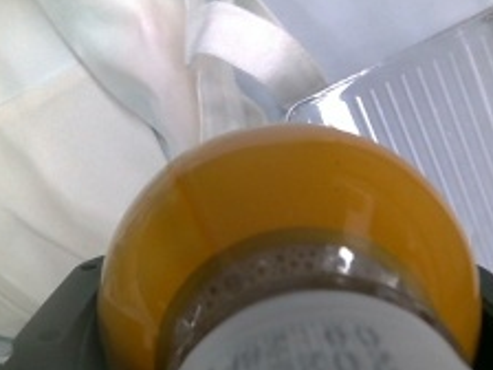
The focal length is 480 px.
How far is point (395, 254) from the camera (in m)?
0.074
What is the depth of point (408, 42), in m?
0.292
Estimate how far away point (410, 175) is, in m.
0.078
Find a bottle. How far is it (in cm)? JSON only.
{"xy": [291, 296], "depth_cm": 6.2}
